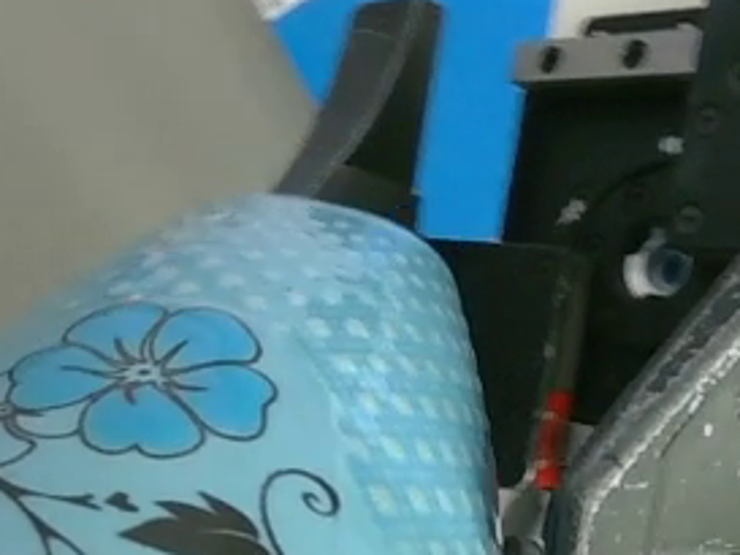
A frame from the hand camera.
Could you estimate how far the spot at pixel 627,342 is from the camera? 20.7 centimetres.
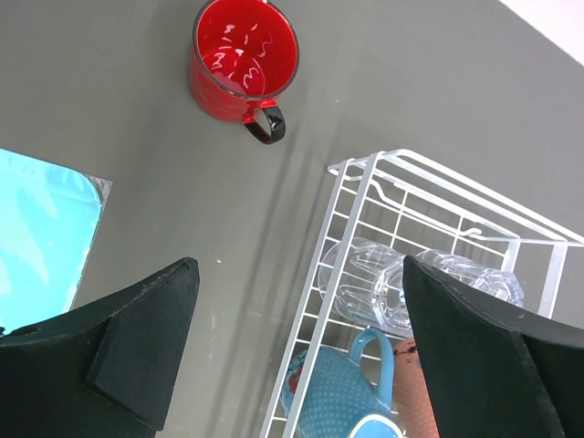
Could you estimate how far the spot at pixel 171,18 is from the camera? 34.8 centimetres.
